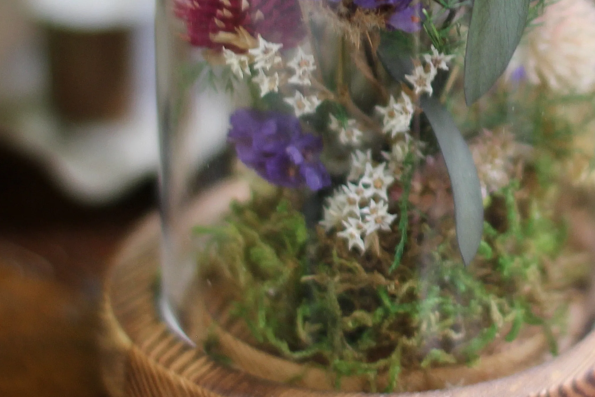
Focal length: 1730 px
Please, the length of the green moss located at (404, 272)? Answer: approx. 6.1 centimeters
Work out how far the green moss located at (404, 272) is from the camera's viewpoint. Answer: approx. 27.9 centimeters
